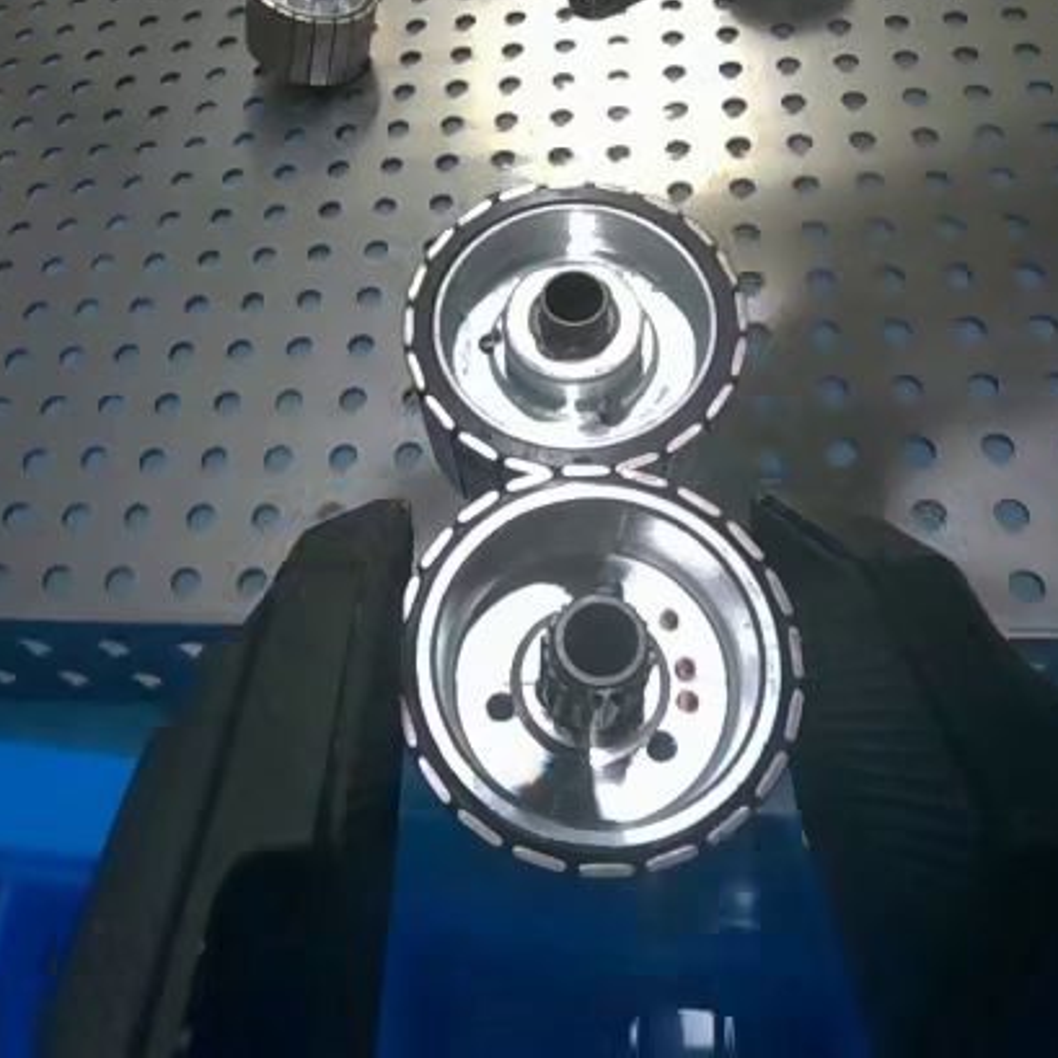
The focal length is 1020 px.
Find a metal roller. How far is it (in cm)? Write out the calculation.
Position in the image: (606, 702)
Edges: (602, 469), (602, 875)
Apparent size = 875 - 469 = 406 px
True size ~ 3.8 cm
Depth = focal length * true size / apparent size = 1020 * 3.8 / 406 = 9.5 cm
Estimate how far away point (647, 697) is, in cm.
9.7
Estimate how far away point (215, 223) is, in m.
0.27
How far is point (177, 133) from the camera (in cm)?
29.0
